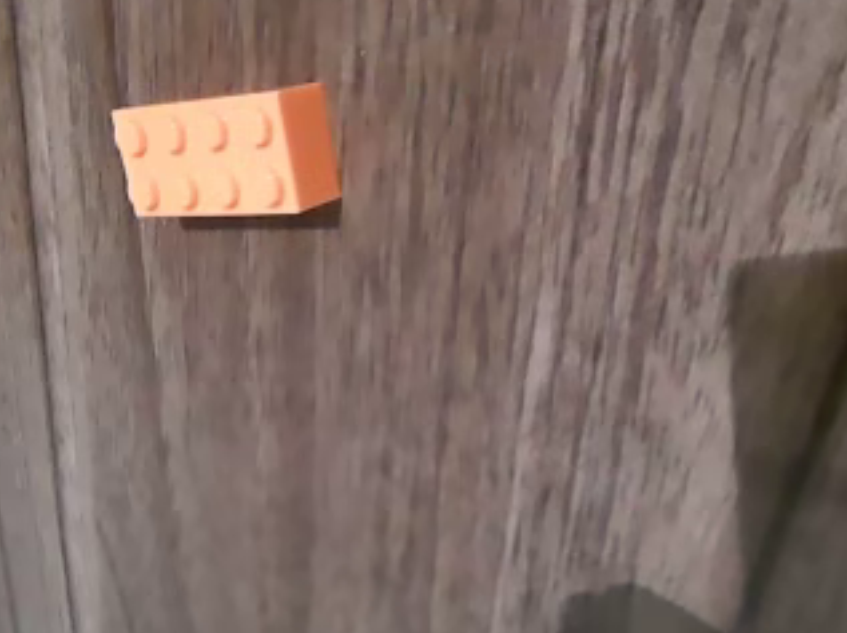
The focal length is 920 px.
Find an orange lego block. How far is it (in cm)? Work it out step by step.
Position in the image: (228, 156)
Endpoints: (219, 101), (234, 214)
Apparent size = sqrt((234 - 219)^2 + (214 - 101)^2) = 114 px
Actual size ≈ 1.7 cm
Distance from the camera = focal length * actual size / apparent size = 920 * 1.7 / 114 = 13.7 cm
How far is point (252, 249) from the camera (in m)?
0.16
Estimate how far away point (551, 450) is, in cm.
13.5
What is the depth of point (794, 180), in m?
0.10
